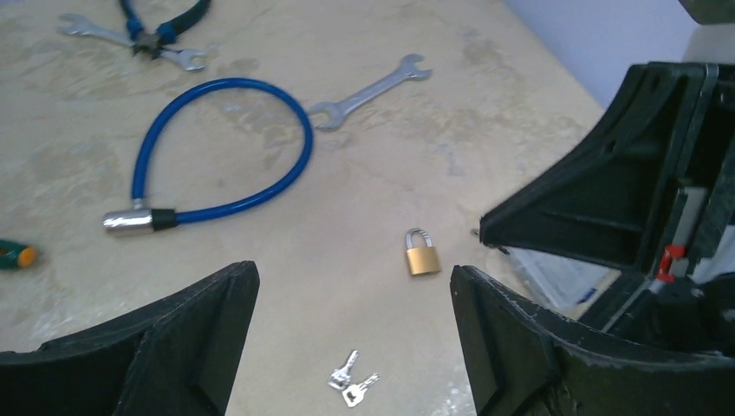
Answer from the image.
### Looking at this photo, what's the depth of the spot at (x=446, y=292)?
approx. 43.9 centimeters

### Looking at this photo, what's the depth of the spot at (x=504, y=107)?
approx. 59.7 centimeters

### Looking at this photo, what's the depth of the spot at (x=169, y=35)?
approx. 46.7 centimeters

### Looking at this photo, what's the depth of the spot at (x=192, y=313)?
approx. 9.5 centimeters

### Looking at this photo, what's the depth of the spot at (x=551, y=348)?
approx. 7.1 centimeters

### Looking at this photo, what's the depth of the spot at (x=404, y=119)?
approx. 53.1 centimeters

